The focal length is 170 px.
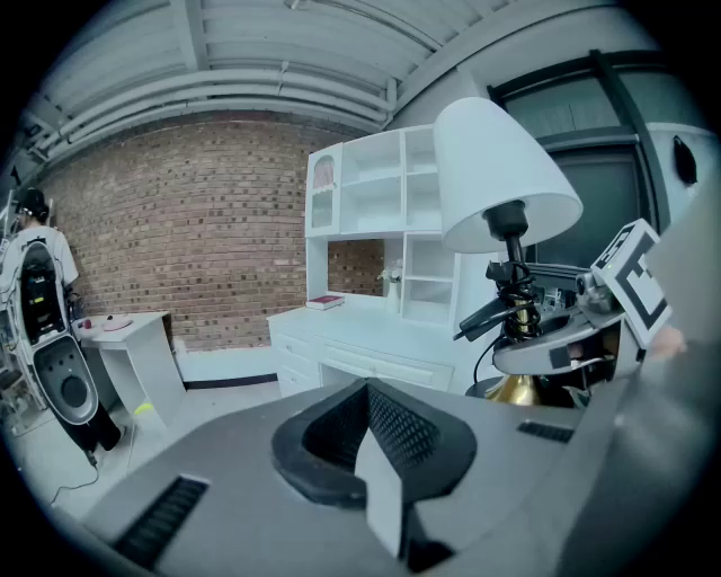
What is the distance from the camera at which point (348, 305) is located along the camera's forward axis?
124.0cm

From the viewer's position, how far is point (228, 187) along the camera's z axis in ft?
3.288

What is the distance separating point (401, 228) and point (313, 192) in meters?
0.678

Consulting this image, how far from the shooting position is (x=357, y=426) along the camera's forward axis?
0.086 metres

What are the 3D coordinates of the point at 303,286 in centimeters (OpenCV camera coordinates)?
(-52.2, -4.0, 142.5)

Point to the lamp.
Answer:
(500,169)

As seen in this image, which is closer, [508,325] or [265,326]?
[508,325]

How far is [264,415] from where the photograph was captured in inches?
2.45

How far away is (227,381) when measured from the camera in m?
1.152

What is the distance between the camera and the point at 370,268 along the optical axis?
5.540 feet

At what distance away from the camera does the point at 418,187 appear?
911 millimetres

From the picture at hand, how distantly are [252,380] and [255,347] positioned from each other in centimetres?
31.2

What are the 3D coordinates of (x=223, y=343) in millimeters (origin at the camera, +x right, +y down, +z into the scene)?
(-1186, 438, 1167)

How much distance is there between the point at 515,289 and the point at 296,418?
0.205 meters

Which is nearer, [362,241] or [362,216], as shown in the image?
[362,216]

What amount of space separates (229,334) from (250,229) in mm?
880

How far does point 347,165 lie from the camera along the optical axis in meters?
0.984

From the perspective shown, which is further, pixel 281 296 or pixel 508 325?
pixel 281 296
